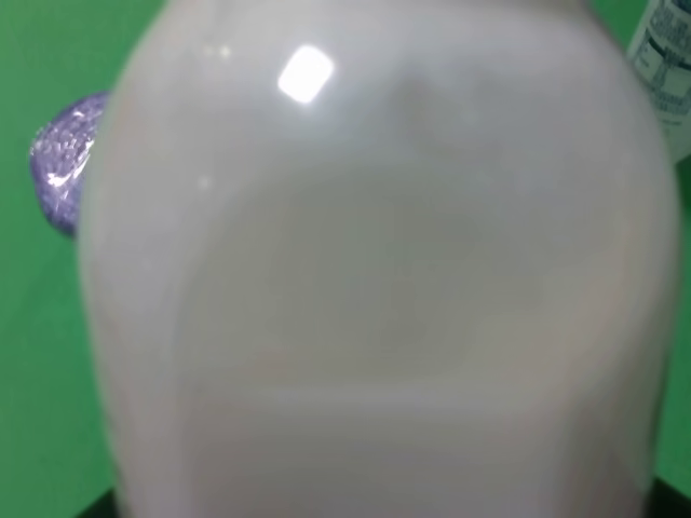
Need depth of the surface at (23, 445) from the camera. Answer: 30.3 centimeters
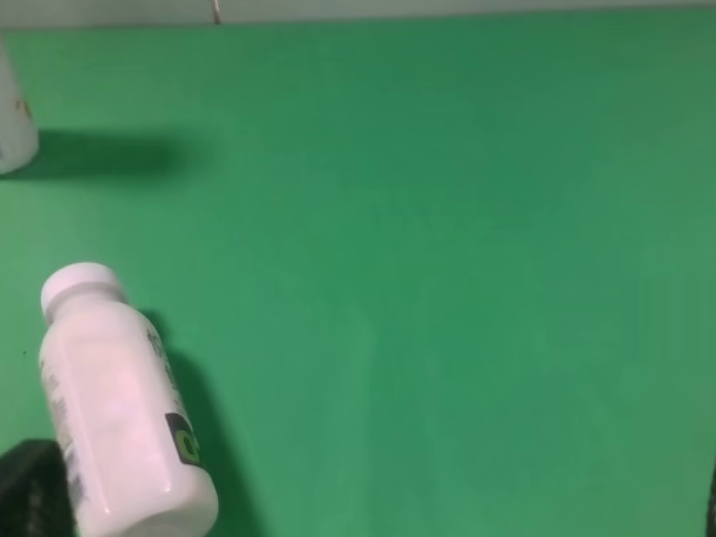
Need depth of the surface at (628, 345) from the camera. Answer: 43.4 centimeters
